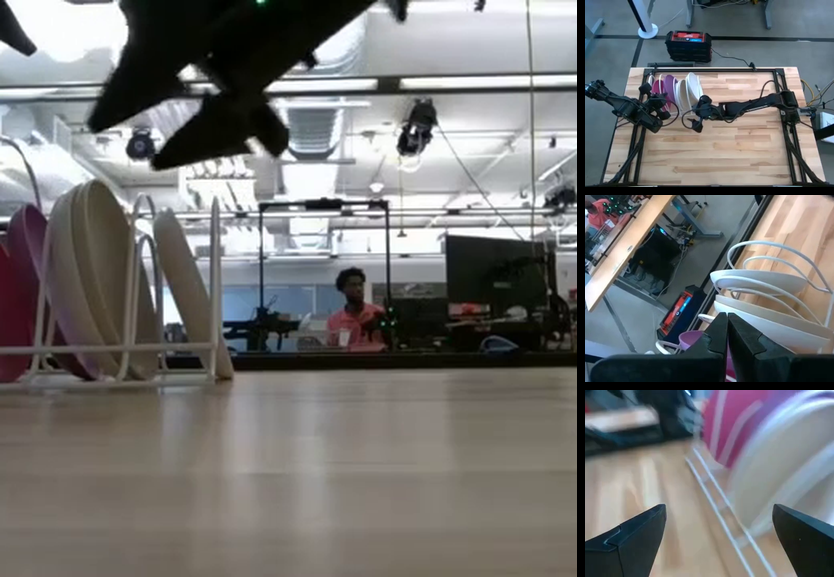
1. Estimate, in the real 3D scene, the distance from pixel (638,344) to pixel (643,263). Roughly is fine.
1.0 meters.
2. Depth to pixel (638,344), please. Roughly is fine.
2.2 meters.
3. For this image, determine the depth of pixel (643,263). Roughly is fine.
2.2 meters.
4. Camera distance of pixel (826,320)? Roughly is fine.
0.3 meters.
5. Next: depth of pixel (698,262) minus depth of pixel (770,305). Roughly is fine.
1.8 meters.
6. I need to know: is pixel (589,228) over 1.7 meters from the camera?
Yes.
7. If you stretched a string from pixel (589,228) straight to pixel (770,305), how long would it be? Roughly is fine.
3.0 meters.
